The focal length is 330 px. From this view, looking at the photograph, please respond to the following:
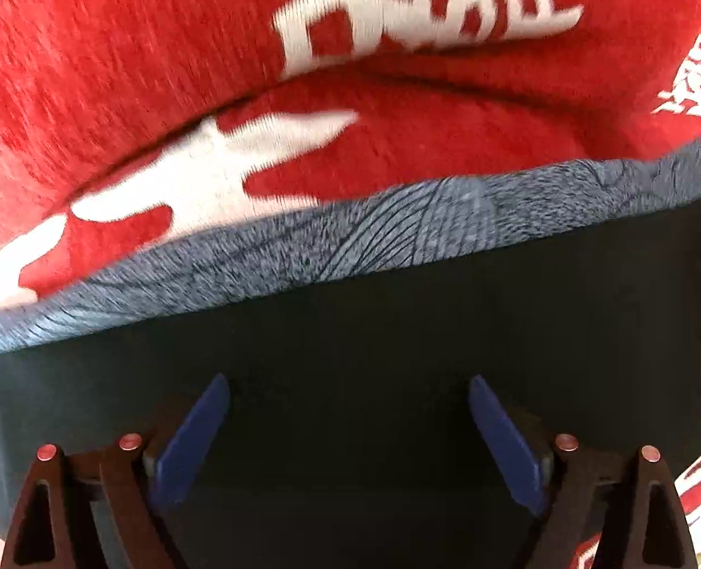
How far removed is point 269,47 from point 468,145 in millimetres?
115

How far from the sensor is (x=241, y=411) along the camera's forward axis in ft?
0.385

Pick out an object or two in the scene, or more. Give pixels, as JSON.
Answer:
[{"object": "red plush blanket", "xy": [78, 78]}, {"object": "black pants", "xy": [345, 334]}]

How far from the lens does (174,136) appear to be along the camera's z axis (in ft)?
0.498

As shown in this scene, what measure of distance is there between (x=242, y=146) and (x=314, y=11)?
0.077 meters

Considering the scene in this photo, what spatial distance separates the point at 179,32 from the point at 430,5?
116mm

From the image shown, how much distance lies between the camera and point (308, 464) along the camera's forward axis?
109 mm

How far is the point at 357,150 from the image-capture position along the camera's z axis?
0.155 meters

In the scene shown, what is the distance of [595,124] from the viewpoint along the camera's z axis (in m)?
0.181

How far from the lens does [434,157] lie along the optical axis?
0.521 ft

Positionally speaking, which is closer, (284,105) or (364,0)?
(364,0)

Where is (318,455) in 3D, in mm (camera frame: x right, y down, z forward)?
(-12, 63, 110)

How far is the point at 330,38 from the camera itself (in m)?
0.120

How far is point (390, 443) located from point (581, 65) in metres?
0.259

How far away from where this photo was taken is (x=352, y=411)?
11.7 cm

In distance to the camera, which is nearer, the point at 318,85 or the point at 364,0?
the point at 364,0

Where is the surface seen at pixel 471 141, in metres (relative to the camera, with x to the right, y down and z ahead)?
(0.068, -0.080, 0.164)

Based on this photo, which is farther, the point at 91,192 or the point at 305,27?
the point at 91,192
